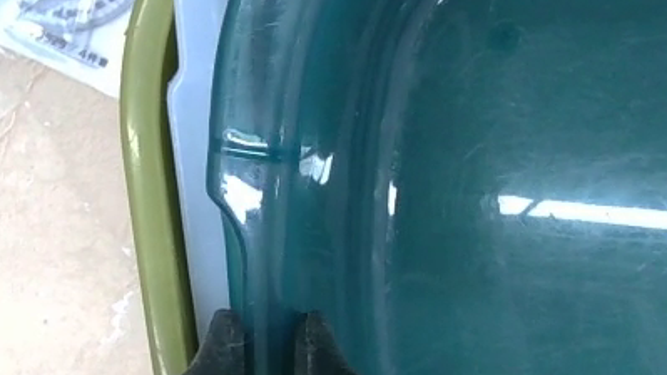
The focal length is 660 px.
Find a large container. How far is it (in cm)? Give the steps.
Pixel: (142, 195)
Edge pixels: (123, 161), (172, 158)
Span in the image = √((172 - 123)² + (161 - 158)²) = 49 px
Actual span ≈ 1.1 cm
Depth = focal length · actual span / span in the image = 660 · 1.1 / 49 = 14.8 cm
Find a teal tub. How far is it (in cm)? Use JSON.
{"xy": [534, 179], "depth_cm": 19.1}
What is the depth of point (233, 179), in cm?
13.3
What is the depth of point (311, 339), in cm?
12.3
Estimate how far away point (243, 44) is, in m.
0.13
